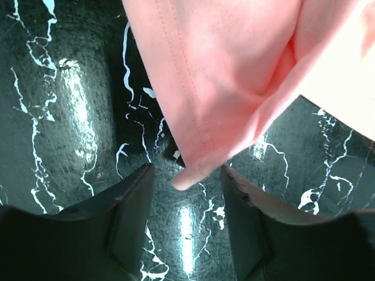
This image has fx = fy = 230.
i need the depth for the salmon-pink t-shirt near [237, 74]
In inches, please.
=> Around 5.6 in.
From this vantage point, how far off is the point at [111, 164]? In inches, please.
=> It's about 6.4 in away.
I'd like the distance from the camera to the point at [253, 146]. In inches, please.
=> About 7.2 in from the camera.
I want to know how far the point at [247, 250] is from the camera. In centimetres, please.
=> Estimated at 8.4 cm.
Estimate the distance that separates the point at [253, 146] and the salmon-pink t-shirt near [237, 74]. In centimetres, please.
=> About 6.3 cm apart.
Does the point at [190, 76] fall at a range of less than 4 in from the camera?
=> No.
